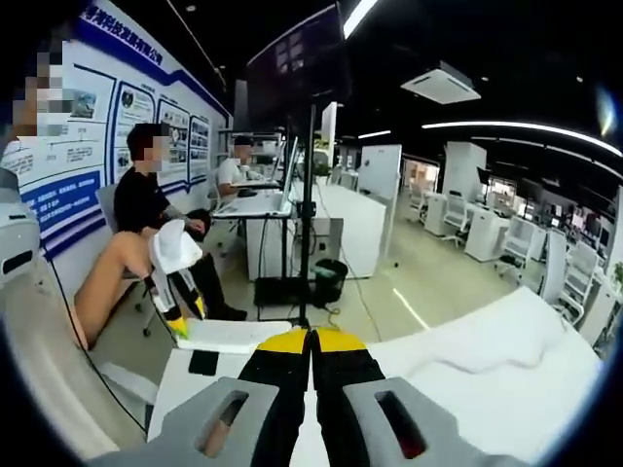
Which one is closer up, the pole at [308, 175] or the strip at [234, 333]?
For the pole at [308, 175] versus the strip at [234, 333], closer to the camera is the strip.
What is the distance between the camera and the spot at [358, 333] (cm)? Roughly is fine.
The spot at [358, 333] lies at roughly 129 cm from the camera.
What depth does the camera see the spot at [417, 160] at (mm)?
The range from the camera to the spot at [417, 160] is 4167 mm.
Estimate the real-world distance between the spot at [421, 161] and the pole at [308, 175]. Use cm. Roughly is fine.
The 3D distance between the spot at [421, 161] and the pole at [308, 175] comes to 453 cm.
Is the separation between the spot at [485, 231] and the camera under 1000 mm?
nope
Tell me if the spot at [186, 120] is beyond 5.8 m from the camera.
nope
